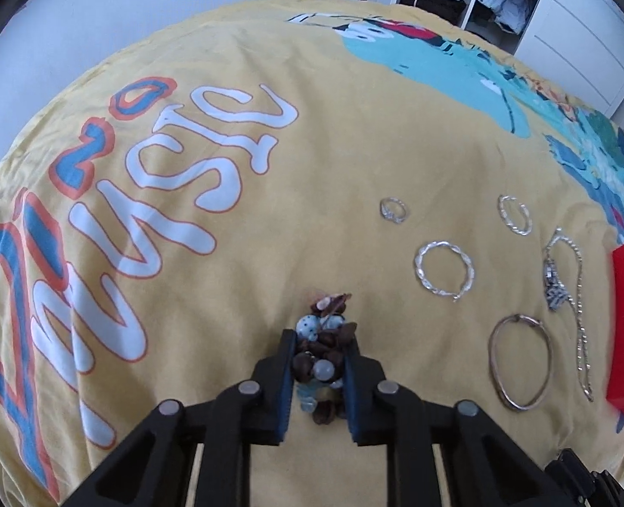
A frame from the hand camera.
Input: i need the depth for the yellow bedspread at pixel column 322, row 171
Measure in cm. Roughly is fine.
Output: 17
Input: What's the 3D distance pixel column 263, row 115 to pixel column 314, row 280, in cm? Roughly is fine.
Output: 15
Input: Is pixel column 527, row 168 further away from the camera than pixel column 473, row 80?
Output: no
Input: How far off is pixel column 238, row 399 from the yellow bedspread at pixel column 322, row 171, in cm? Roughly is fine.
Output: 15
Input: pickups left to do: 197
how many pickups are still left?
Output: there are 197 pickups left.
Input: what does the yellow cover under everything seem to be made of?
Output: some kind of soft fabric
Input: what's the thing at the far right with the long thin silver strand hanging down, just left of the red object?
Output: it's a silver chain with a chunky piece at one end.
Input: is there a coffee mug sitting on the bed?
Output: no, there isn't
